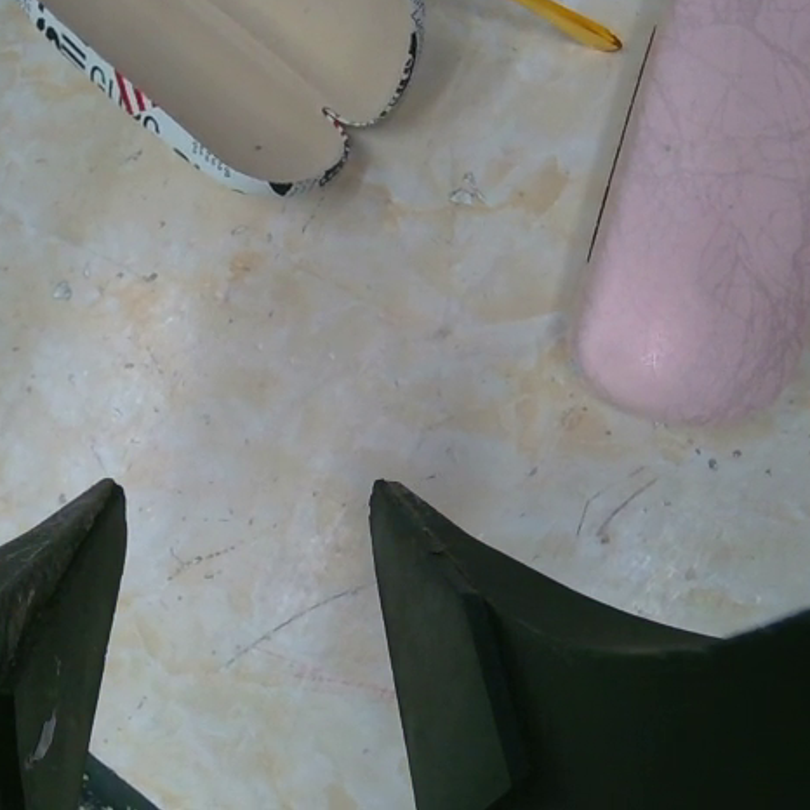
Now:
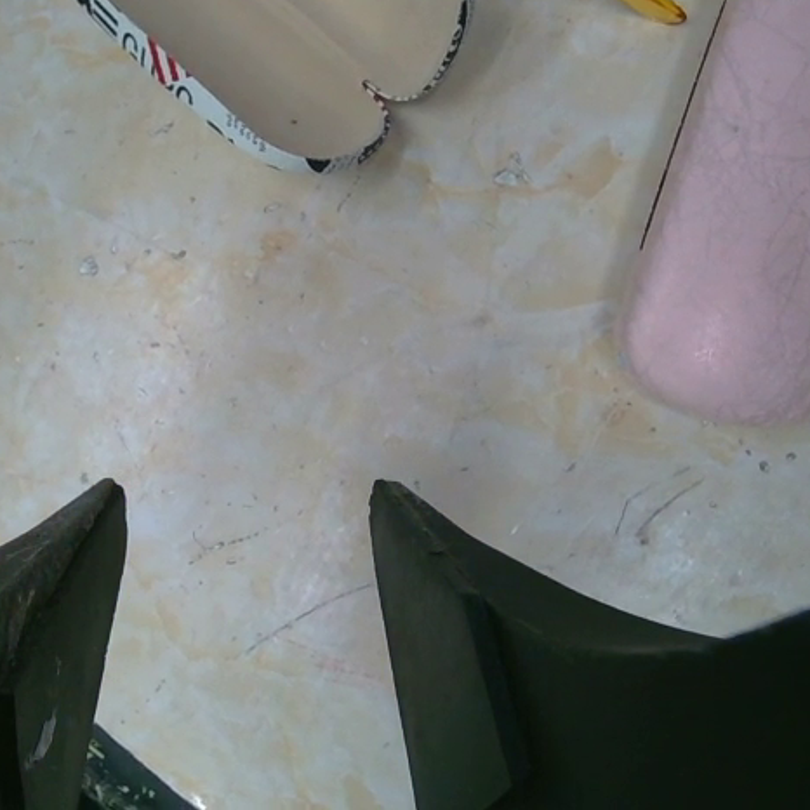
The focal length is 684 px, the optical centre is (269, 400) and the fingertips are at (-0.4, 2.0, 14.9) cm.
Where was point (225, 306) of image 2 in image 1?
[196, 326]
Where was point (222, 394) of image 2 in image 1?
[196, 412]
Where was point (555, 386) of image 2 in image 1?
[515, 394]
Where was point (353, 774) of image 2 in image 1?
[335, 782]
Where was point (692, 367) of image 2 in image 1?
[640, 371]
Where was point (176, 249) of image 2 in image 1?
[147, 272]
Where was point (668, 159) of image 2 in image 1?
[609, 176]
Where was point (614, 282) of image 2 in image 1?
[565, 293]
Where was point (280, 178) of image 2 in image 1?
[246, 201]
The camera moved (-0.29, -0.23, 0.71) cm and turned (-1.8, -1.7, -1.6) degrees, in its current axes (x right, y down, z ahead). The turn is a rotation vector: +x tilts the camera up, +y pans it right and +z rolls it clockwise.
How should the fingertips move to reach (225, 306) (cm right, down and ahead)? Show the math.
In image 1: (196, 326)
Lens distortion: small
Corrected for the turn = (196, 326) rotated by (1.8, 1.7, 1.6) degrees = (219, 303)
Disparity in x = 219 - 225 = -6 px, too small to triangulate
Depth by eye: about 26.8 cm
Right of the camera = (x - centre x) * depth / focal length = (225 - 269) * 26.8 / 684 = -1.7 cm
Down from the camera = (y - centre y) * depth / focal length = (306 - 400) * 26.8 / 684 = -3.7 cm
From the fingertips = (right, down, depth) - fingertips = (-1.7, -3.7, 26.8) - (-0.4, 2.0, 14.9) = (-1.3, -5.7, 11.9) cm
Is that point where the fingertips would close? no
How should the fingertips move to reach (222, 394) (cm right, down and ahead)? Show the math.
In image 1: (196, 412)
Lens distortion: small
Corrected for the turn = (196, 412) rotated by (1.8, 1.7, 1.6) degrees = (216, 389)
Disparity in x = 216 - 222 = -6 px, too small to triangulate
Depth by eye: about 26.8 cm
Right of the camera = (x - centre x) * depth / focal length = (222 - 269) * 26.8 / 684 = -1.8 cm
Down from the camera = (y - centre y) * depth / focal length = (394 - 400) * 26.8 / 684 = -0.2 cm
From the fingertips = (right, down, depth) - fingertips = (-1.8, -0.2, 26.8) - (-0.4, 2.0, 14.9) = (-1.4, -2.2, 11.9) cm
Is that point where the fingertips would close? no
